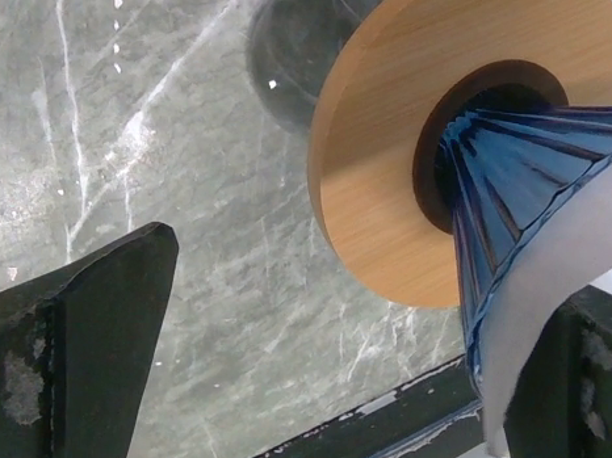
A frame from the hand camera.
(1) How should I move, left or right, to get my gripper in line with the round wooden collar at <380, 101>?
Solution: Right.
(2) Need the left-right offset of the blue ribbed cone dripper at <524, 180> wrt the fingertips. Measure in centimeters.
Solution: Right: 4.8 centimeters.
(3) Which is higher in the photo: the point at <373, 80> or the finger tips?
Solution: The point at <373, 80>.
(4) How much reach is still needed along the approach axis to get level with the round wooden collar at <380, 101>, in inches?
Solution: Around 1.3 inches.
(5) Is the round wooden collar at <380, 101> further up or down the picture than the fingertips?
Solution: Up.
